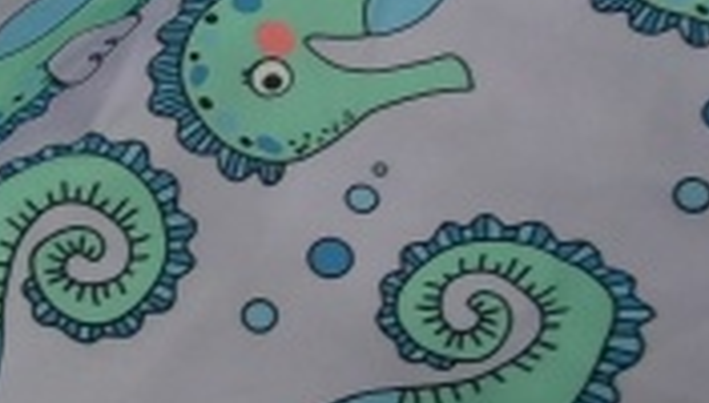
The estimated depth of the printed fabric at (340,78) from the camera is 17.5 centimetres.
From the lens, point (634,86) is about 16.6 centimetres away.
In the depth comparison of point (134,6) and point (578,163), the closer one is point (578,163).
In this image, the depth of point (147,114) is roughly 17.1 centimetres.
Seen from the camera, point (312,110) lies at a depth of 17.0 centimetres.
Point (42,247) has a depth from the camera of 16.0 centimetres.
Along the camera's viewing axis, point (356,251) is 15.6 centimetres out.
